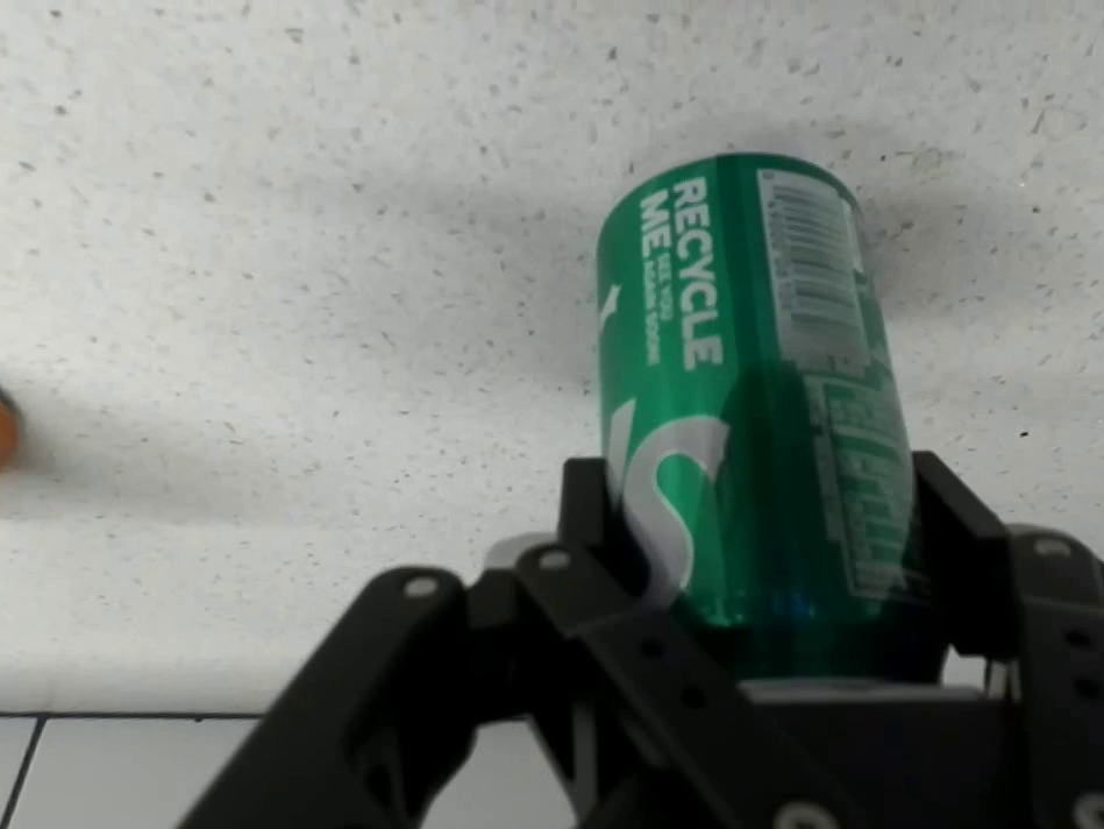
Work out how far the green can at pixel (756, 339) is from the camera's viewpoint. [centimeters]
14.6 centimetres

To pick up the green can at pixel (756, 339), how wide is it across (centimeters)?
5.3 centimetres

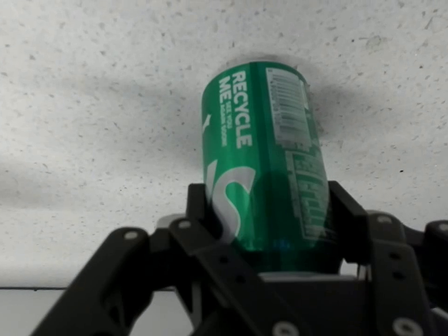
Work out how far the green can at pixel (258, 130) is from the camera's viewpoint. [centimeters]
14.6 centimetres

